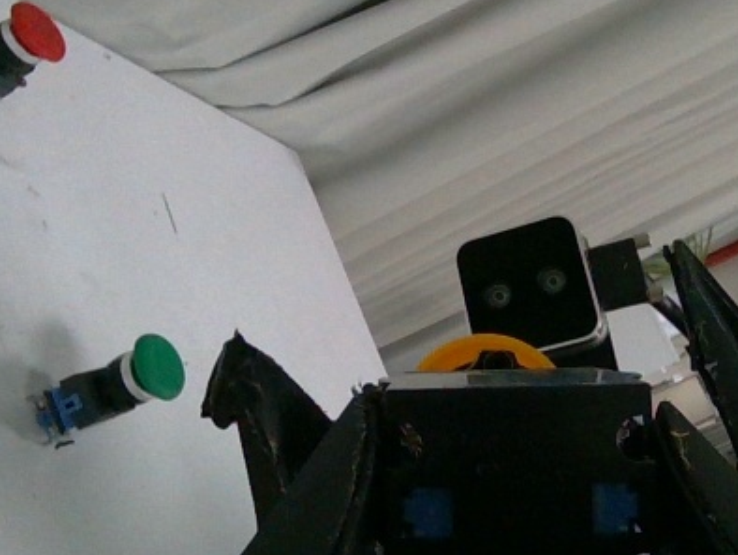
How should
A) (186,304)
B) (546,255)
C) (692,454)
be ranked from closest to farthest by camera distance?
(692,454) → (546,255) → (186,304)

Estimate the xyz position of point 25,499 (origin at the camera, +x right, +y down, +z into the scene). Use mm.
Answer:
(-172, 111, 395)

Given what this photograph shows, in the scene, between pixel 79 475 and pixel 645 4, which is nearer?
pixel 79 475

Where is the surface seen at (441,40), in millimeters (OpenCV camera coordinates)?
(80, -261, 806)

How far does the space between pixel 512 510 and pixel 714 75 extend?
3.782 feet

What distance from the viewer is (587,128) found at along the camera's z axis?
1.087 metres

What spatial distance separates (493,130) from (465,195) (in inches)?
7.11

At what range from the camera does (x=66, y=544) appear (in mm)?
405

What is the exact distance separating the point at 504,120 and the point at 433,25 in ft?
0.744

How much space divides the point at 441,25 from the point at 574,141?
381 mm

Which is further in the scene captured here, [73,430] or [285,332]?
[285,332]

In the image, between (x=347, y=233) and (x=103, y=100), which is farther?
(x=347, y=233)

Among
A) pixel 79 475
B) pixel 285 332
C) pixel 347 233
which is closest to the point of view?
pixel 79 475

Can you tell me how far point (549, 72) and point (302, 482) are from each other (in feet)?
3.148

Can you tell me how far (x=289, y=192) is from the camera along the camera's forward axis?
921 millimetres

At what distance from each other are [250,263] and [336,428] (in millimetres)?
661

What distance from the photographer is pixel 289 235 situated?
0.863 m

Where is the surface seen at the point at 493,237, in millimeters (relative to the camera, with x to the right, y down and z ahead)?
(40, -13, 235)

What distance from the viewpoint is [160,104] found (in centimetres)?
71.3

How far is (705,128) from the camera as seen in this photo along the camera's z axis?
1254mm

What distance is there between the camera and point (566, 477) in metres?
0.087

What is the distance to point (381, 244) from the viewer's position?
123.3 centimetres

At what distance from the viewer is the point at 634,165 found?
1315mm
